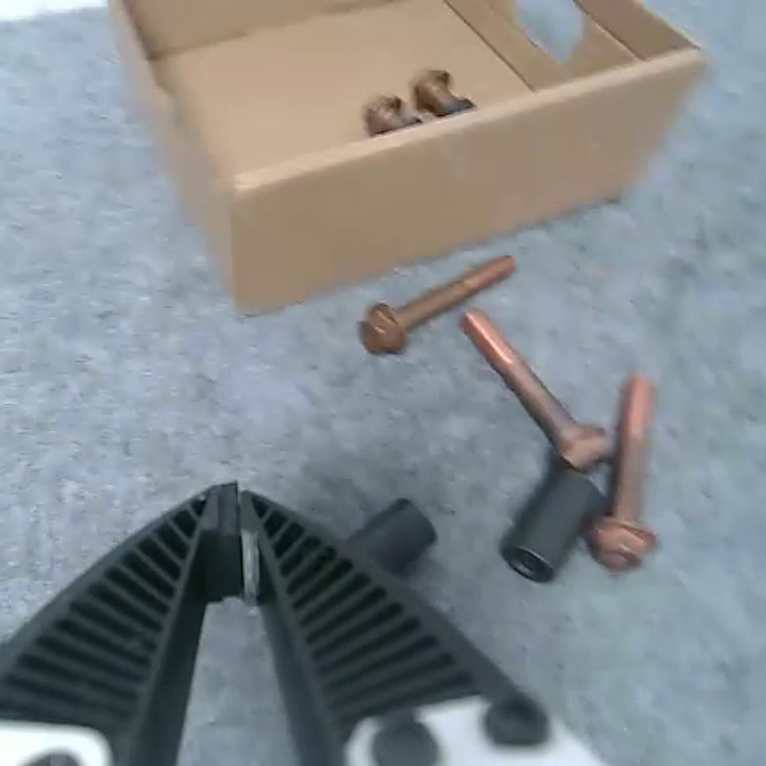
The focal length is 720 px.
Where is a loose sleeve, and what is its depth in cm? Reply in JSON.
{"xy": [390, 535], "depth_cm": 22.3}
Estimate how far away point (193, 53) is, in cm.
37.8
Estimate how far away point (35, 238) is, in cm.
31.2
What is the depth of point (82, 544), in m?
0.238
